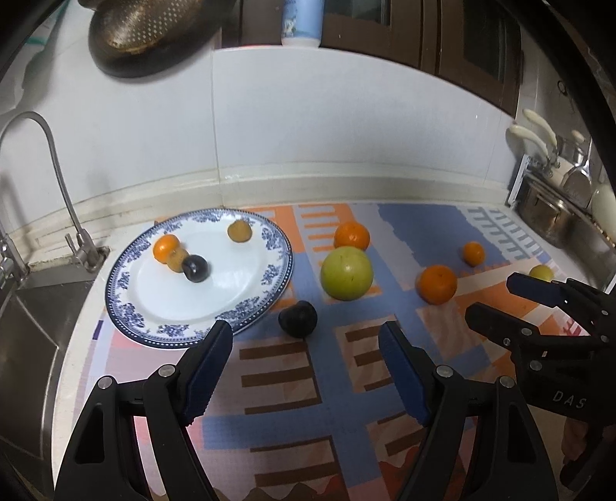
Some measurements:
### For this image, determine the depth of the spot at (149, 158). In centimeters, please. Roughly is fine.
Approximately 27 centimeters

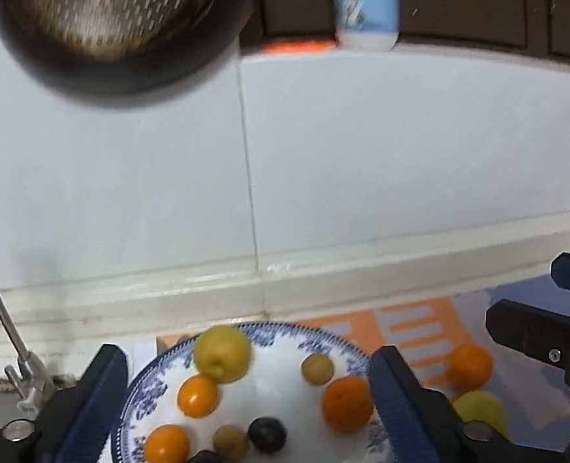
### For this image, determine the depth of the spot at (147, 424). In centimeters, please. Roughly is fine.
Approximately 27 centimeters

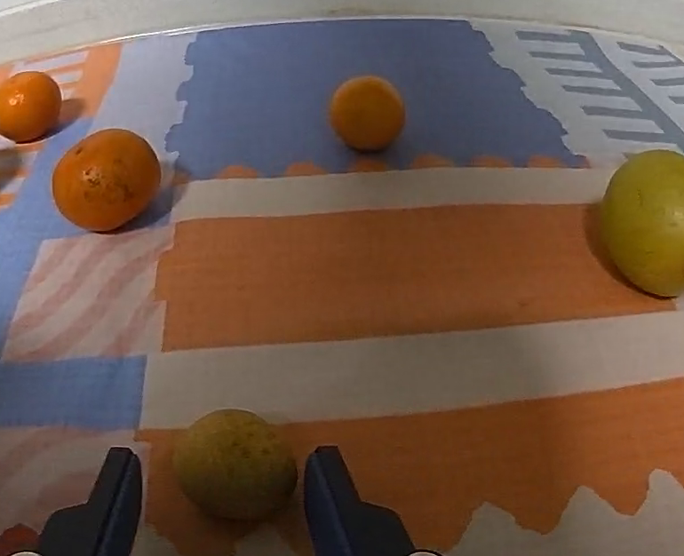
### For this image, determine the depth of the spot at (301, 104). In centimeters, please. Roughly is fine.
Approximately 26 centimeters

